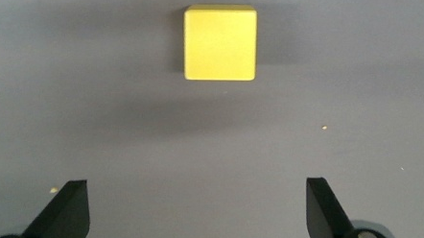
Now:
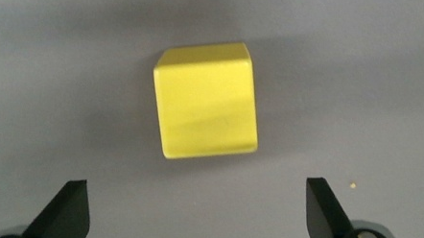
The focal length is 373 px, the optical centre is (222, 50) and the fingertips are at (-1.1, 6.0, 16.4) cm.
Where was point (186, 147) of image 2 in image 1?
[203, 72]
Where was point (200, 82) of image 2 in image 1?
[218, 23]
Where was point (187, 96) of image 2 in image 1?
[207, 33]
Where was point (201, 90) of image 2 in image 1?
[218, 29]
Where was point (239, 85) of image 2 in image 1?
[246, 29]
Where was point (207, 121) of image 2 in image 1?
[220, 53]
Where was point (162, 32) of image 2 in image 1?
out of view
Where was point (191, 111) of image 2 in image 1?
[209, 44]
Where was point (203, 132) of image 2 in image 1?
[216, 61]
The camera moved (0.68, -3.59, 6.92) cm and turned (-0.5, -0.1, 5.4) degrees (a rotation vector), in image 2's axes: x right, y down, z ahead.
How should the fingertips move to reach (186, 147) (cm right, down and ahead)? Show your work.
Match in image 1: (203, 72)
Lens distortion: small
With the camera's turn undone = (203, 72) rotated by (0.5, 0.1, -5.4) degrees = (206, 70)
Disparity in y = 70 - 147 = -77 px
Pixels from centre = 70 - 50 = 20 px
Depth = (focal length * move down - pixels from centre * move ahead) / disparity = (373 * (-3.59) - 20 * 6.92) / (-77) = (-1339.07 - 138.4) / (-77) = -1477.47 / (-77) = 19.2 cm
Right of the camera = (x - centre x) * depth / focal length = (186 - 222) * 19.2 / 373 = -1.9 cm
Down from the camera = (y - centre y) * depth / focal length = (147 - 50) * 19.2 / 373 = 5.0 cm
Offset = (right, down, depth) - fingertips = (-1.9, 5.0, 19.2) - (-1.1, 6.0, 16.4) = (-0.8, -1.0, 2.8) cm
Would the fingertips close on that exact spot? no
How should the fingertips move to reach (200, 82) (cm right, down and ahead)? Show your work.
Match in image 1: (218, 23)
Lens distortion: small
With the camera's turn undone = (218, 23) rotated by (0.5, 0.1, -5.4) degrees = (216, 20)
Disparity in y = 20 - 82 = -62 px
Pixels from centre = 20 - 50 = -30 px
Depth = (focal length * move down - pixels from centre * move ahead) / disparity = (373 * (-3.59) - (-30) * 6.92) / (-62) = (-1339.07 - (-207.6)) / (-62) = -1131.47 / (-62) = 18.2 cm
Right of the camera = (x - centre x) * depth / focal length = (200 - 222) * 18.2 / 373 = -1.1 cm
Down from the camera = (y - centre y) * depth / focal length = (82 - 50) * 18.2 / 373 = 1.6 cm
Offset = (right, down, depth) - fingertips = (-1.1, 1.6, 18.2) - (-1.1, 6.0, 16.4) = (0.0, -4.4, 1.8) cm
Would the fingertips close on that exact spot? no
